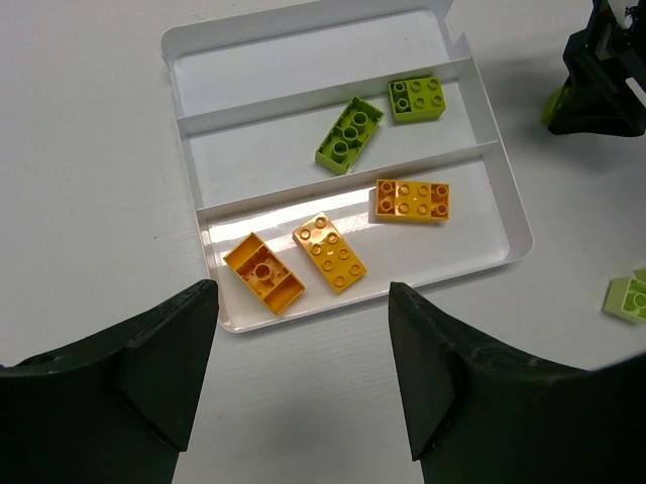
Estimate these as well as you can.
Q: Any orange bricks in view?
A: yes
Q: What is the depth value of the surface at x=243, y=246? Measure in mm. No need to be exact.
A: 320 mm
